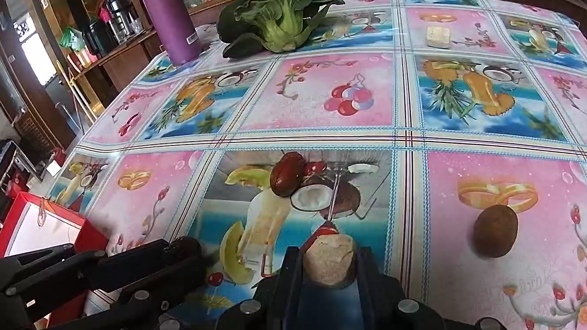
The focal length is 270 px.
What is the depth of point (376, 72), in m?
0.235
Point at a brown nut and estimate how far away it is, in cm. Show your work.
Pixel: (286, 175)
Opposite edges: (277, 195), (298, 153)
Size in the image = sqrt((298 - 277)**2 + (195 - 153)**2) = 47 px
Physical size ~ 2.9 cm
Depth = focal length * physical size / size in the image = 270 * 2.9 / 47 = 16.7 cm
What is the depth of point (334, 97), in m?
0.220
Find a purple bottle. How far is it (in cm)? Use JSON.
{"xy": [163, 11], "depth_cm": 30.7}
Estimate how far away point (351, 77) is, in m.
0.237
